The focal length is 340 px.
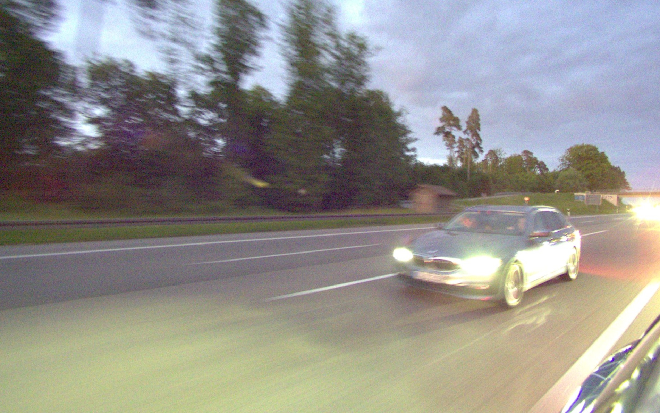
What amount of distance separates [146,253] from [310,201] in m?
24.3

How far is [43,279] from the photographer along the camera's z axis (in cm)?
650

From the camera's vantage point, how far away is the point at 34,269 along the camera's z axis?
7.43 metres

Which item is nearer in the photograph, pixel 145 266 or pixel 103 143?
pixel 145 266

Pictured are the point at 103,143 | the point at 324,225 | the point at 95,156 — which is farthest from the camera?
the point at 103,143

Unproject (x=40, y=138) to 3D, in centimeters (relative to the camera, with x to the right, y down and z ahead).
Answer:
(-3002, -682, 3520)

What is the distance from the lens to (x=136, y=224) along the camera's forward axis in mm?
13734

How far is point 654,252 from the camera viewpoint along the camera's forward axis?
1105 centimetres

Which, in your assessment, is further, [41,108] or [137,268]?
[41,108]

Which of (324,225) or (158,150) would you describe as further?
(158,150)

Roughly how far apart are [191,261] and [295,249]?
132 inches

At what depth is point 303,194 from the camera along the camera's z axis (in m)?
37.0

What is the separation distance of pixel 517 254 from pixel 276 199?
40057 mm

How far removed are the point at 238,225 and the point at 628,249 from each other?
16322mm

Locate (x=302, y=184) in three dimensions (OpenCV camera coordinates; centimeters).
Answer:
(-261, -202, 3298)

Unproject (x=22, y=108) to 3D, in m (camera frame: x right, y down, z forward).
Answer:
(-31.28, -9.61, 34.51)

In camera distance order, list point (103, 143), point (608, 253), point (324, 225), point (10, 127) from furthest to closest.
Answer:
1. point (103, 143)
2. point (10, 127)
3. point (324, 225)
4. point (608, 253)

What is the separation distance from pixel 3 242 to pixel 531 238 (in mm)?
15646

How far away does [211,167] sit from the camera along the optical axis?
63023mm

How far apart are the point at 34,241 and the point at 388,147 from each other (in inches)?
1781

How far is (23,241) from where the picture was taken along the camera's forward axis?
38.7 feet

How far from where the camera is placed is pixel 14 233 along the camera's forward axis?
12.7m

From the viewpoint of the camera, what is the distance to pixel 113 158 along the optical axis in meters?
58.4
